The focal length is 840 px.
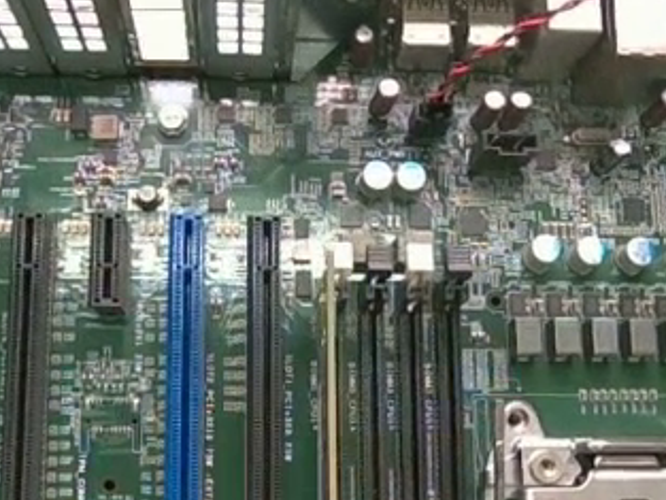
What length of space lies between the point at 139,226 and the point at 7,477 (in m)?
0.074

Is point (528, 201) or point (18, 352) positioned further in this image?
point (528, 201)

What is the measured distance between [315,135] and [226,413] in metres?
0.081

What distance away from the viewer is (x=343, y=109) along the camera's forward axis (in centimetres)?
24.1

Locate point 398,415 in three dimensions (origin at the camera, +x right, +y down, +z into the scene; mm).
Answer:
(17, 43, 218)

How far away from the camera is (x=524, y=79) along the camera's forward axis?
25.0cm

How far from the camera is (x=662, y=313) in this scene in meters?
0.235

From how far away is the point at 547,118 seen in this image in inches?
9.77

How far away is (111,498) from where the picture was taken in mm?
206

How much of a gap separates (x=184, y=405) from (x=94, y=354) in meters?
0.028

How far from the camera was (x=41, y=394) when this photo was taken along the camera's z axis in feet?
0.686

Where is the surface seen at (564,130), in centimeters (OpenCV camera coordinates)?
(6.6, -3.3, 24.8)

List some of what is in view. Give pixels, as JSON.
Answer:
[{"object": "ram", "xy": [333, 462]}]

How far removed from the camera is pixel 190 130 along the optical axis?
235 mm

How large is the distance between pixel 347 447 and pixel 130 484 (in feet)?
0.186

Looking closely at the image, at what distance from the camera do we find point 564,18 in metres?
0.225

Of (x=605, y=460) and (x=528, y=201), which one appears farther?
(x=528, y=201)
